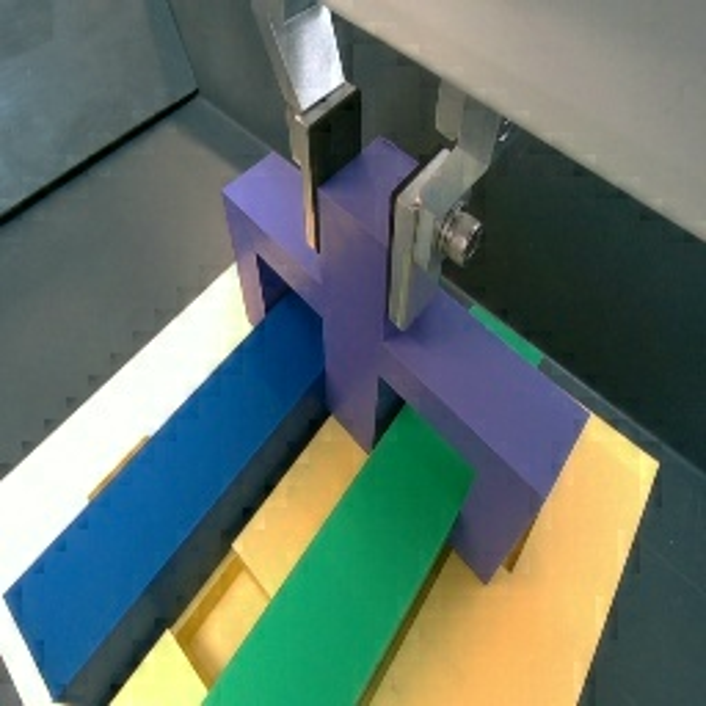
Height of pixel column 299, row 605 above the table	8.1cm.
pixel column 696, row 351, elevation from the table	4.8cm.
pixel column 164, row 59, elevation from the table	2.9cm.
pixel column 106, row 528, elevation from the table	8.1cm.
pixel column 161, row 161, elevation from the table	0.0cm.
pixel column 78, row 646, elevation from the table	8.1cm.
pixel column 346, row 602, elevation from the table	8.1cm.
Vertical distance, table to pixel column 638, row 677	0.0cm.
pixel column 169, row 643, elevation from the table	5.5cm.
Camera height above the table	23.6cm.
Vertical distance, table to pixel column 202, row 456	8.1cm.
